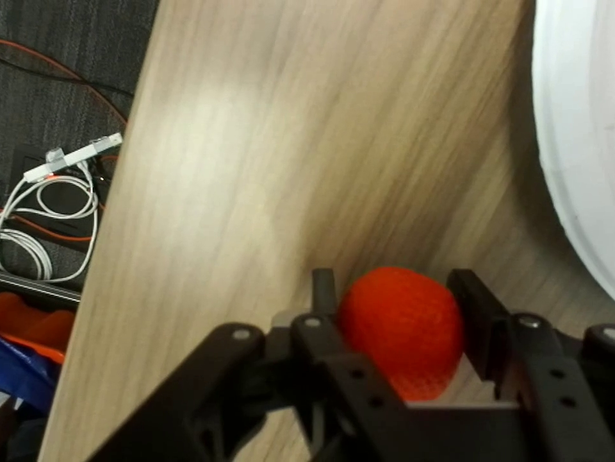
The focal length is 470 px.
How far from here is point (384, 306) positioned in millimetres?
141

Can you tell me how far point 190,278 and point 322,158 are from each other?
6.7 centimetres

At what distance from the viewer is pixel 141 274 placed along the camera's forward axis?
179 mm

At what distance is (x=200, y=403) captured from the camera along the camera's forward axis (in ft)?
0.305

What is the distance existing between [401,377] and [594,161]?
0.276ft

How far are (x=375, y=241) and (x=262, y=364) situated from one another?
0.072 m

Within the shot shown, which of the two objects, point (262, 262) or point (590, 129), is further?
point (262, 262)

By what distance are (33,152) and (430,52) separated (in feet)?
4.568

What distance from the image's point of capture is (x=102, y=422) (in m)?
0.200

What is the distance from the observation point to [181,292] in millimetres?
180

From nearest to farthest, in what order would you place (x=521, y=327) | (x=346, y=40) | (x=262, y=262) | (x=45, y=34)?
(x=521, y=327) < (x=346, y=40) < (x=262, y=262) < (x=45, y=34)

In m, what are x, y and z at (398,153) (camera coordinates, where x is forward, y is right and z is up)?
(0.160, 0.031, 0.026)

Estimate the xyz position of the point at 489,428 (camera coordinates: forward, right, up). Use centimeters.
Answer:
(8.9, 3.5, -3.8)

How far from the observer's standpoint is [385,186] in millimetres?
164

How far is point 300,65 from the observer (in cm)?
15.4

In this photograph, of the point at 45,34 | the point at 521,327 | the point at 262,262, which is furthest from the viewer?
the point at 45,34

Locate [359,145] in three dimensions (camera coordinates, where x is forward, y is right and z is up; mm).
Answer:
(160, 18, 29)

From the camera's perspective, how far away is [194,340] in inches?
7.32

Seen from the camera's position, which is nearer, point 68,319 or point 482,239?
point 482,239

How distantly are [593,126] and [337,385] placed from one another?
106 millimetres

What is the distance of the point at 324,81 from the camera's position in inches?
6.10

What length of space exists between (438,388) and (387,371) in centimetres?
1.9

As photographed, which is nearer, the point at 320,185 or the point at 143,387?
the point at 320,185
